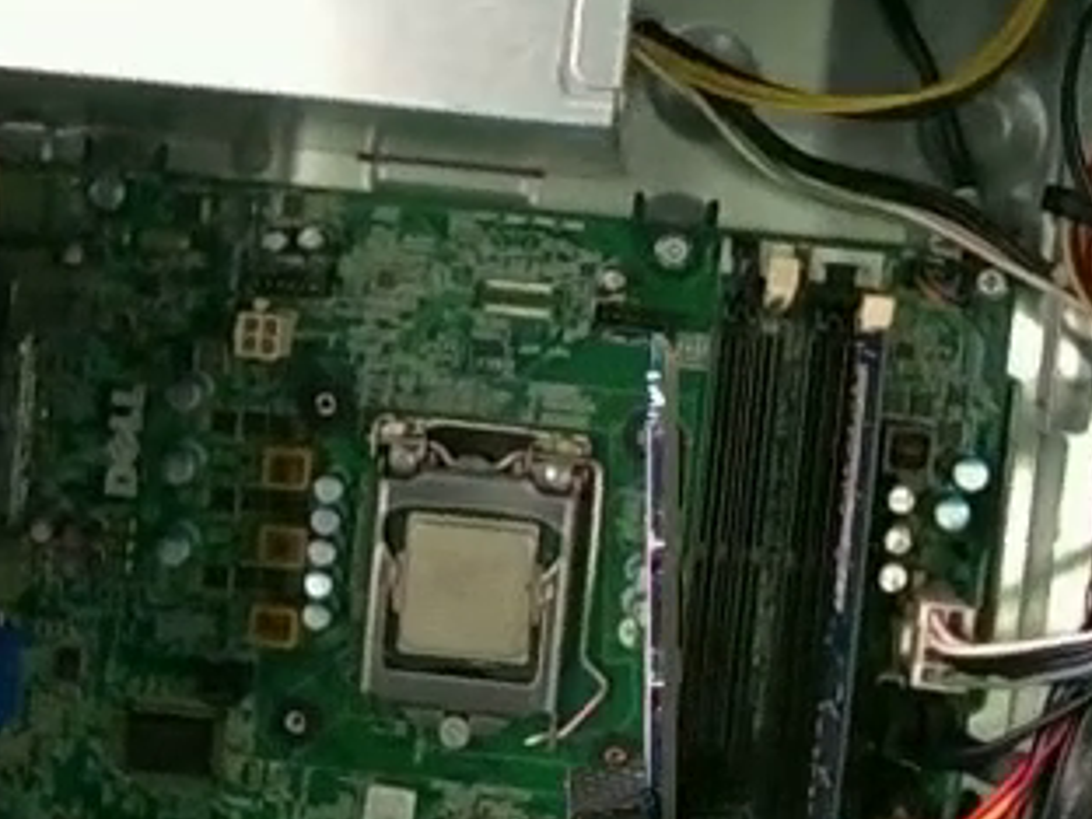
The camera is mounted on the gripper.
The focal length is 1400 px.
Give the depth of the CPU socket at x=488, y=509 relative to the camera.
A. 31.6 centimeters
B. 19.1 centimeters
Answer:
A
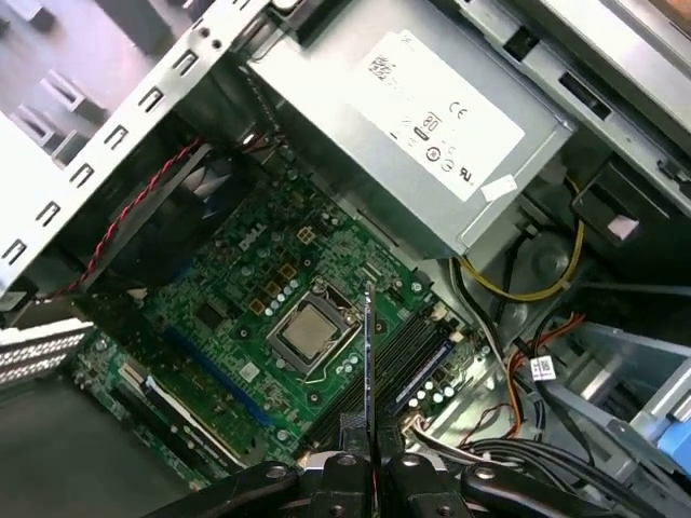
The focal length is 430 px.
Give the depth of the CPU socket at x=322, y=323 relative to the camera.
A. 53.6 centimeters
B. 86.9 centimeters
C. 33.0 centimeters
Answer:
C
